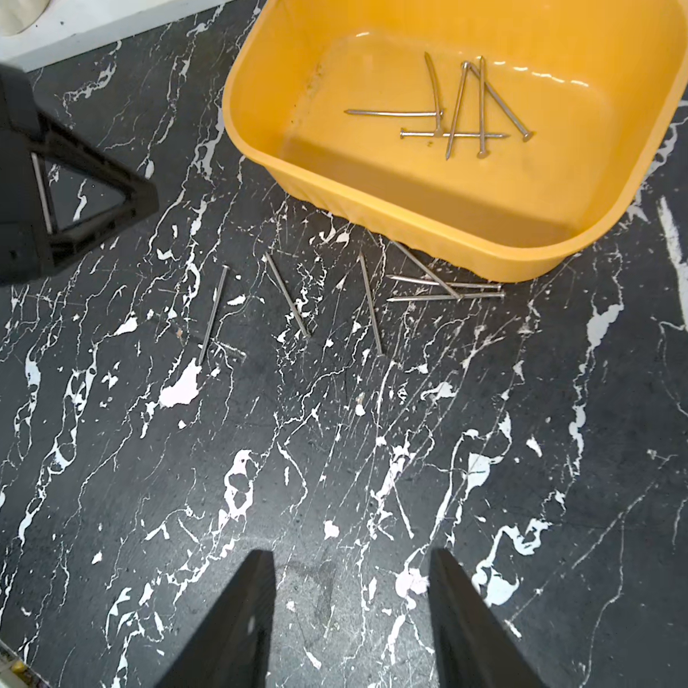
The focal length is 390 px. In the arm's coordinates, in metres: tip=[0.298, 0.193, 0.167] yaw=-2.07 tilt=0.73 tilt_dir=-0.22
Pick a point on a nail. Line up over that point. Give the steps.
Nail: at (448, 292)
Going straight down, the gripper lands at: (410, 495)
Offset right in the picture ≈ 0.029 m
Offset up in the picture ≈ 0.121 m
Picture right, in the arm's axes = (cos(yaw), sin(yaw)) = (cos(-2.07), sin(-2.07)) = (-0.479, -0.878)
Picture up, in the arm's axes = (-sin(yaw), cos(yaw)) = (0.878, -0.479)
Move = offset right × picture right + offset up × picture up = 0.029 × (-0.479, -0.878) + 0.121 × (0.878, -0.479) = (0.092, -0.083) m
New position = tip + move = (0.298, 0.193) + (0.092, -0.083) = (0.390, 0.110) m
Distance to move = √(0.092² + (-0.083)²) = 0.124 m
Lined up before moving (within 0.02 m)? 0.124 ≥ 0.02, so no
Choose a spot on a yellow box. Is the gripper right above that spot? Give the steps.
Yellow box: at (590, 65)
Going straight down, the gripper lands at: (410, 495)
Offset right in the picture ≈ 0.122 m
Offset up in the picture ≈ 0.246 m
Picture right, in the arm's axes = (cos(yaw), sin(yaw)) = (cos(-2.07), sin(-2.07)) = (-0.479, -0.878)
Picture up, in the arm's axes = (-sin(yaw), cos(yaw)) = (0.878, -0.479)
Move = offset right × picture right + offset up × picture up = 0.122 × (-0.479, -0.878) + 0.246 × (0.878, -0.479) = (0.158, -0.225) m
New position = tip + move = (0.298, 0.193) + (0.158, -0.225) = (0.456, -0.032) m
Distance to move = √(0.158² + (-0.225)²) = 0.275 m
Lined up (within 0.02 m)? 0.275 ≥ 0.02, so no
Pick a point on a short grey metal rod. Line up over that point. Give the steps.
Short grey metal rod: at (269, 259)
Going straight down, the gripper lands at: (410, 495)
Offset right in the picture ≈ -0.102 m
Offset up in the picture ≈ 0.156 m
Picture right, in the arm's axes = (cos(yaw), sin(yaw)) = (cos(-2.07), sin(-2.07)) = (-0.479, -0.878)
Picture up, in the arm's axes = (-sin(yaw), cos(yaw)) = (0.878, -0.479)
Move = offset right × picture right + offset up × picture up = -0.102 × (-0.479, -0.878) + 0.156 × (0.878, -0.479) = (0.186, 0.015) m
New position = tip + move = (0.298, 0.193) + (0.186, 0.015) = (0.484, 0.208) m
Distance to move = √(0.186² + 0.015²) = 0.187 m
Lined up before moving (within 0.02 m)? 0.187 ≥ 0.02, so no
